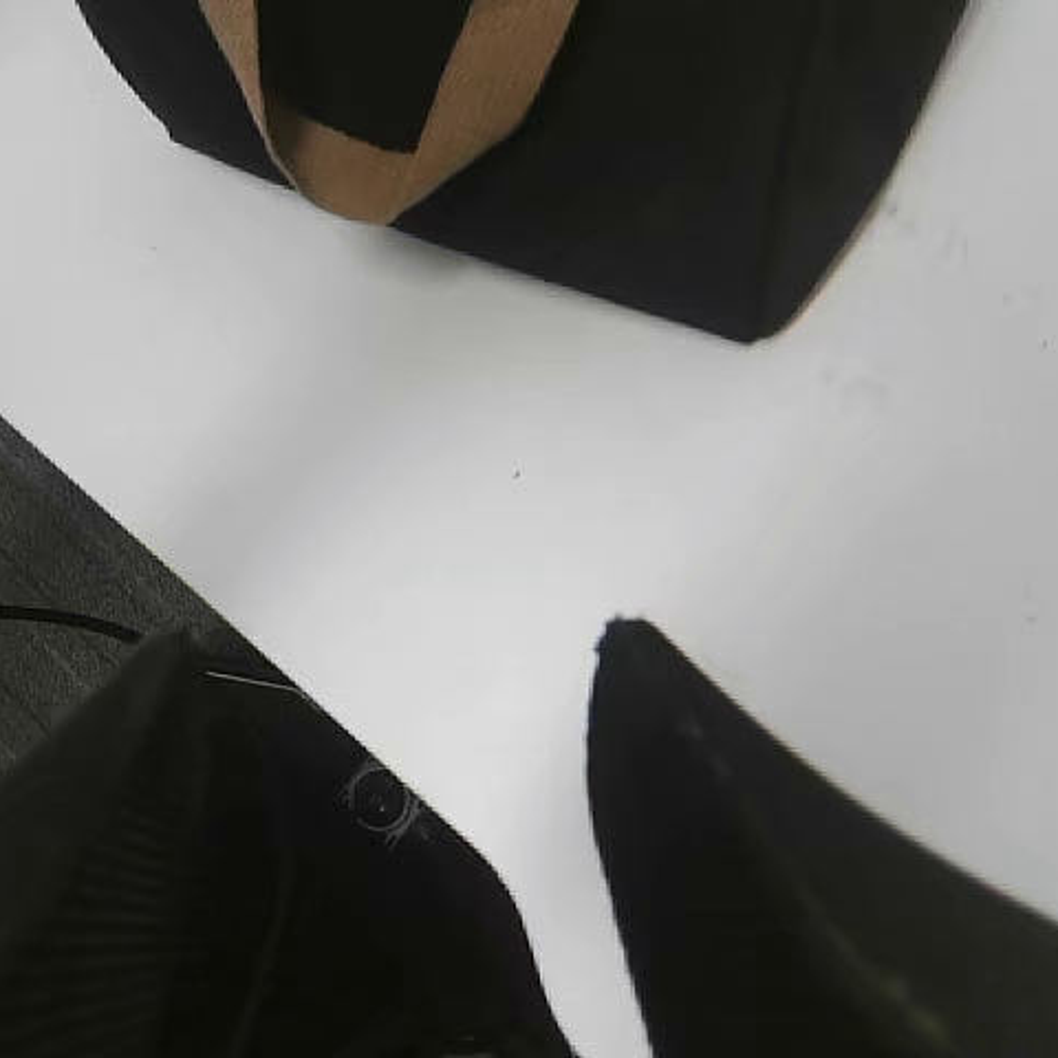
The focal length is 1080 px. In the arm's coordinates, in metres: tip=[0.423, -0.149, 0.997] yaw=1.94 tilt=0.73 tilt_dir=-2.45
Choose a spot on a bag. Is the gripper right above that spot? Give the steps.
Bag: pixel (668, 155)
Where the gripper would land: (587, 753)
Error right in the image ≈ 0.037 m
Error up in the image ≈ 0.146 m
Image right, in the arm's axes = (cos(yaw), sin(yaw)) = (cos(1.94), sin(1.94)) = (-0.361, 0.933)
Image up, in the arm's axes = (-sin(yaw), cos(yaw)) = (-0.933, -0.361)
Move = error right · image right + error up · image up = 0.037 · (-0.361, 0.933) + 0.146 · (-0.933, -0.361) = (-0.150, -0.018) m
Goal = tip + move = (0.423, -0.149) + (-0.150, -0.018) = (0.273, -0.167) m
Length of the move = √((-0.150)² + (-0.018)²) = 0.151 m
Lined up (within 0.02 m)? 0.151 ≥ 0.02, so no
